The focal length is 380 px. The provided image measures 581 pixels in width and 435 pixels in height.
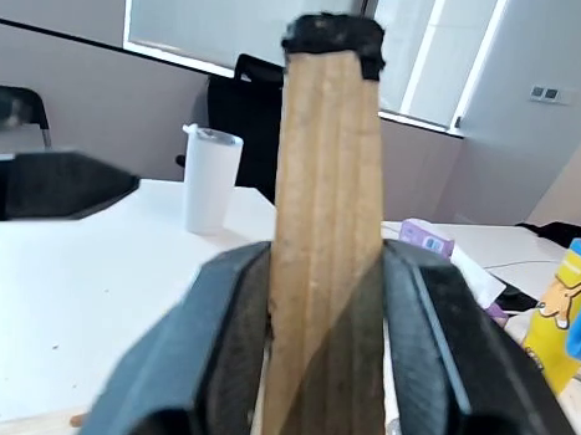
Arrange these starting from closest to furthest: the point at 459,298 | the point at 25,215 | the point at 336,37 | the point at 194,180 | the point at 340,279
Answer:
the point at 459,298 < the point at 340,279 < the point at 336,37 < the point at 25,215 < the point at 194,180

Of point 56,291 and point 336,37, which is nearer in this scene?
point 336,37

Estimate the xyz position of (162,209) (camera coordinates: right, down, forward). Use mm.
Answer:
(-238, -14, 726)

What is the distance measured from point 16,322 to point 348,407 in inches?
16.45

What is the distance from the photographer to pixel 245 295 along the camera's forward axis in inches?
2.93

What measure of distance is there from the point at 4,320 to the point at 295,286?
0.41 metres

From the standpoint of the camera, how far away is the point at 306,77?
118 mm

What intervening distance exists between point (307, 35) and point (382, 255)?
0.07 metres

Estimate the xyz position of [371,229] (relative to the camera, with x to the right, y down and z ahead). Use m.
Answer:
(0.022, 0.003, 0.101)

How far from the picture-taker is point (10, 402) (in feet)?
1.01

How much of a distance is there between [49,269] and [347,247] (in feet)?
1.61

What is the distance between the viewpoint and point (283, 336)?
3.56 inches

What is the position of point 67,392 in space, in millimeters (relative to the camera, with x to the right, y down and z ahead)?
(-188, 149, 328)

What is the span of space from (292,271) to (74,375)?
0.34 metres

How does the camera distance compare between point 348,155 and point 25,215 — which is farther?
point 25,215

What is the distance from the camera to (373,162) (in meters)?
0.11

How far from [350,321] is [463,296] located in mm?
33

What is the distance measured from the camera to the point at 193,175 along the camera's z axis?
2.033 ft

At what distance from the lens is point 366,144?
0.361ft

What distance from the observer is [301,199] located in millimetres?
104

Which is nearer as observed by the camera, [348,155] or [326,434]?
[326,434]

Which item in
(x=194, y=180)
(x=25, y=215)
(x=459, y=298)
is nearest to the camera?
(x=459, y=298)

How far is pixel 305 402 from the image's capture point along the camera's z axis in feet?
0.28
